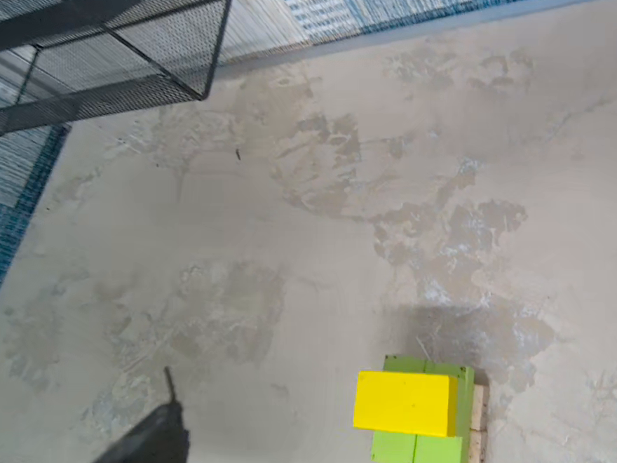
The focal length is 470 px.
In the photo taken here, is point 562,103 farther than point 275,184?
No

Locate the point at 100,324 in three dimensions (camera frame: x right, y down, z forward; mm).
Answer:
(-201, 83, 559)

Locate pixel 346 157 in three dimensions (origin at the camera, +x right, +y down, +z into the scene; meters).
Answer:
(0.038, -0.066, 0.450)

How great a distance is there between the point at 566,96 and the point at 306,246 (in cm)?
25.5

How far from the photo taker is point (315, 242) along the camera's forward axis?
0.44 metres

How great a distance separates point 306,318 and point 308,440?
0.09 metres

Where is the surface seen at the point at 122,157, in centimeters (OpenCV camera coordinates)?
(-22.2, -9.1, 65.4)

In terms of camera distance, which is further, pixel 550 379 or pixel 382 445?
pixel 382 445

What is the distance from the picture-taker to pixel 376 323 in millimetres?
378

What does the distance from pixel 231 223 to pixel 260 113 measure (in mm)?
120

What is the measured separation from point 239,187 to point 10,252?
16.73 inches

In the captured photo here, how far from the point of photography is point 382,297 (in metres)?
0.38

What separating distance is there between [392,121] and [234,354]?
9.32 inches

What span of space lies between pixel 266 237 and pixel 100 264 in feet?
0.73

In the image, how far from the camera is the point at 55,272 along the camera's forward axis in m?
0.64

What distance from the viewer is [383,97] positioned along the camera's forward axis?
17.62 inches

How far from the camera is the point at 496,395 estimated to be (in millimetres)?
311

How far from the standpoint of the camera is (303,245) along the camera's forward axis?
444mm

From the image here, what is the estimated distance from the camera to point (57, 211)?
68.7 cm

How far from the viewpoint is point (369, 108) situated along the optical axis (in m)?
0.45

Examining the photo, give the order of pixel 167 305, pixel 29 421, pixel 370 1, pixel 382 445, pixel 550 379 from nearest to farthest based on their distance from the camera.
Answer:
pixel 550 379 → pixel 382 445 → pixel 370 1 → pixel 167 305 → pixel 29 421

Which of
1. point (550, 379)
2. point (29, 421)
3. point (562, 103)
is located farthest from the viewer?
point (29, 421)

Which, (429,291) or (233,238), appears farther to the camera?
(233,238)
